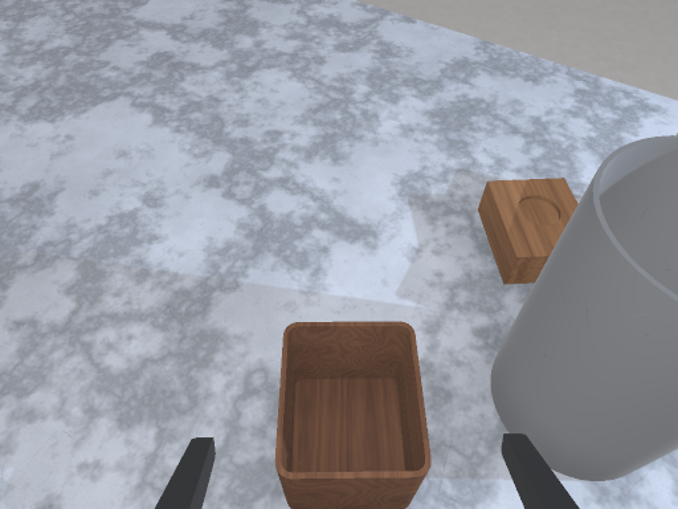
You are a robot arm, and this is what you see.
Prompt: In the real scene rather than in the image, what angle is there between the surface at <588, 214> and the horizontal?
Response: Around 90 deg

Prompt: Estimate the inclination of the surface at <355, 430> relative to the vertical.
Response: Around 90 deg

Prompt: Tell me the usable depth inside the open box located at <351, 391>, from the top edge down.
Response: Around 57 mm

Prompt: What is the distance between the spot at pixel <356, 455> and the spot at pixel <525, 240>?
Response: Around 160 mm

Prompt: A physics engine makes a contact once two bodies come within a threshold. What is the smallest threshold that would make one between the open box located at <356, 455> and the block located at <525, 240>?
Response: Around 98 mm

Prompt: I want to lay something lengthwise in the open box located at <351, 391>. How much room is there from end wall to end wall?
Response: Around 63 mm

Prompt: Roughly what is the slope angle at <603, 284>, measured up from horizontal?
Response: Around 90 deg

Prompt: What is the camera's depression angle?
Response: Around 51 deg

